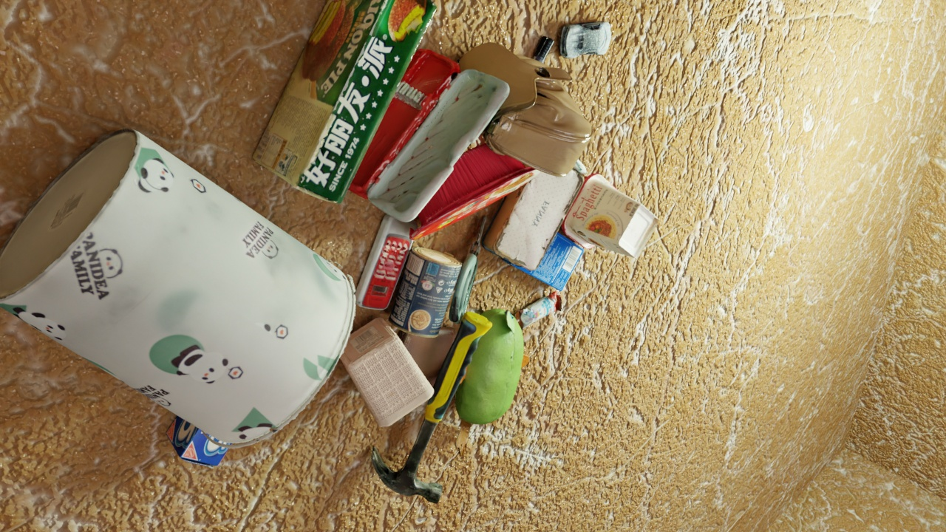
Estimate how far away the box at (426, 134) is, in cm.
79.5
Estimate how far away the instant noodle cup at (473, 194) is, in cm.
88.6
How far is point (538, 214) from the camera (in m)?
1.001
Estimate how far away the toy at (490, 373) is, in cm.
110.8
